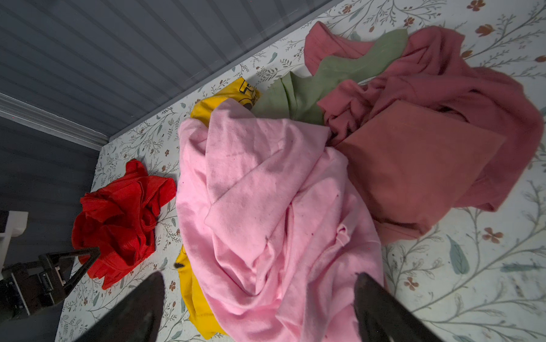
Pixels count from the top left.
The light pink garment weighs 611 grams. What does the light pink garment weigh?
The light pink garment weighs 611 grams.
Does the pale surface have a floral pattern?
Yes, it does.
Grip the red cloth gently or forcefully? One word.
Gently
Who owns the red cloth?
I can't tell who owns it from the photo.
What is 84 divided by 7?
It's 12.
Would you say the point @ (193, 304) or the point @ (421, 162) is farther from the camera?
the point @ (193, 304)
